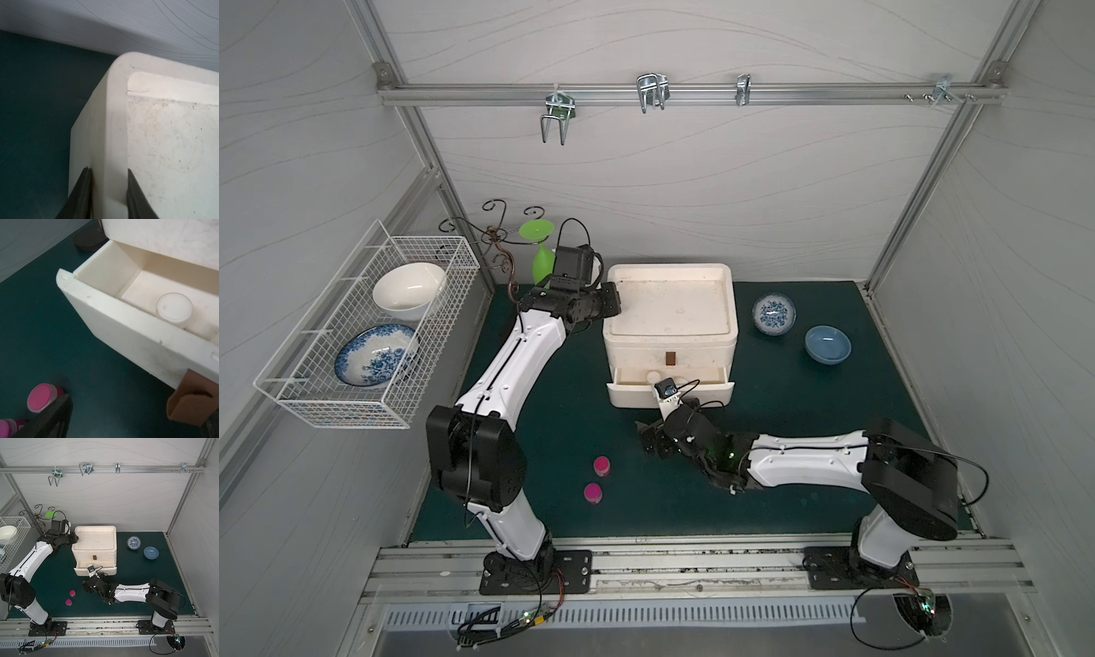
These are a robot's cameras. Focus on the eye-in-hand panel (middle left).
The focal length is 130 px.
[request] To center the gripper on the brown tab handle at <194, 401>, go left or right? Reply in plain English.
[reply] Horizontally, the brown tab handle at <194, 401> is offset from the gripper to the right.
